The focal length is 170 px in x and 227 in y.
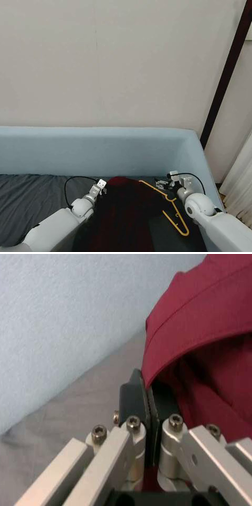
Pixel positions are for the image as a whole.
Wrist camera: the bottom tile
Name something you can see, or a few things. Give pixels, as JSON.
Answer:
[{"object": "dark red clothes", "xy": [220, 359]}]

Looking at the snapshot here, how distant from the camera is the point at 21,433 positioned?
1.157 feet

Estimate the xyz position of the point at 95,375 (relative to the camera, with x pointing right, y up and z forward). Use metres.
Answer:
(-0.062, 0.007, 0.352)

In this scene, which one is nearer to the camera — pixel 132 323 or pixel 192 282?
pixel 192 282

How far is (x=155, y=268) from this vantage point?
327mm

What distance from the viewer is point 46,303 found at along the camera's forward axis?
0.917 feet

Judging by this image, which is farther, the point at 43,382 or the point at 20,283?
the point at 43,382

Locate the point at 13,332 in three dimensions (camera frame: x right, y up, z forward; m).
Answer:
(-0.184, 0.058, 0.278)

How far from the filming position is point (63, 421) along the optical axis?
1.022 feet

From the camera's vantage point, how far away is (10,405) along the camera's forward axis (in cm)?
33.2

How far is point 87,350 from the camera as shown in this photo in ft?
1.139

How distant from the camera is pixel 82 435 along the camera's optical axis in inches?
10.74

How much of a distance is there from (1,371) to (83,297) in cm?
17.3

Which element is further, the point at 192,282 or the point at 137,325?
the point at 137,325

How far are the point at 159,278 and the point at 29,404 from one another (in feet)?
1.063

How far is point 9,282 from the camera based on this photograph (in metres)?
0.247

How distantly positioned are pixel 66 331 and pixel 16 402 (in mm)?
149

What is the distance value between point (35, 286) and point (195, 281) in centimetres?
24.0
